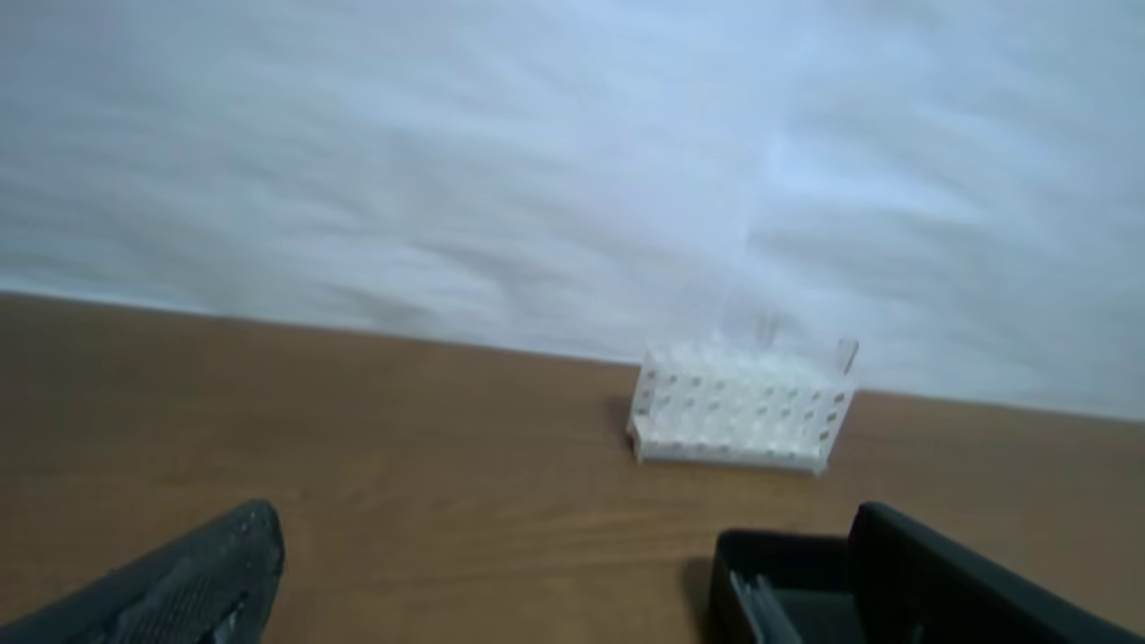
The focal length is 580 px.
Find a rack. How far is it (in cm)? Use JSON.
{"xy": [741, 410], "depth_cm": 49.2}
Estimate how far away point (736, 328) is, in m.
0.679
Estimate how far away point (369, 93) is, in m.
0.544
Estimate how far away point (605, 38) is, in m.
0.545
